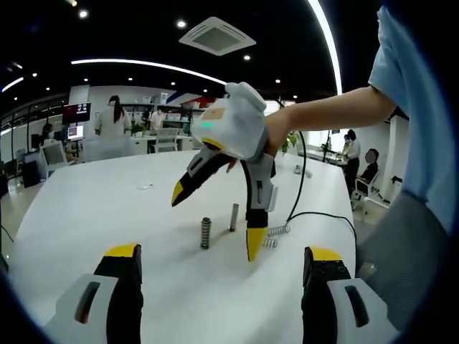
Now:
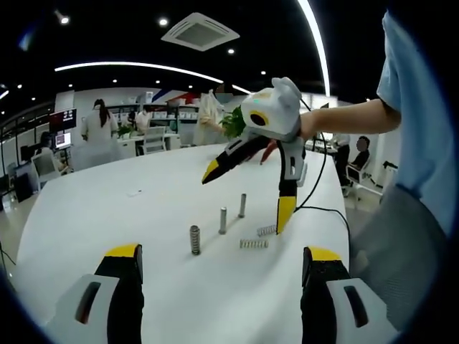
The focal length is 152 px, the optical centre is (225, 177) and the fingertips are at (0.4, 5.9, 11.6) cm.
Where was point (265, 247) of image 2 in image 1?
[273, 247]
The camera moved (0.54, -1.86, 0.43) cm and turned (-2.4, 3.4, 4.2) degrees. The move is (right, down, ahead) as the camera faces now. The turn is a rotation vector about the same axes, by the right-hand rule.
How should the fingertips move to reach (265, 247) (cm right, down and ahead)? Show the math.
In image 1: (273, 247)
Lens distortion: large, but it mostly cancels out here
With the camera's turn undone = (273, 247) rotated by (2.4, -3.4, -4.2) degrees = (267, 235)
Parallax in y = 235 - 247 = -12 px
Pixels from centre = 235 - 177 = 58 px
Depth = (focal length × move down - pixels from centre × move ahead) / parallax = (152 × (-1.86) - 58 × 0.43) / (-12) = (-282.72 - 24.94) / (-12) = -307.66 / (-12) = 25.6 cm
Right of the camera ≈ 7.5 cm
Down from the camera ≈ 13.1 cm
From the fingertips = (right, down, depth) - fingertips = (7.5, 13.1, 25.6) - (0.4, 5.9, 11.6) = (7.1, 7.2, 14.0) cm
Between the fingers? no
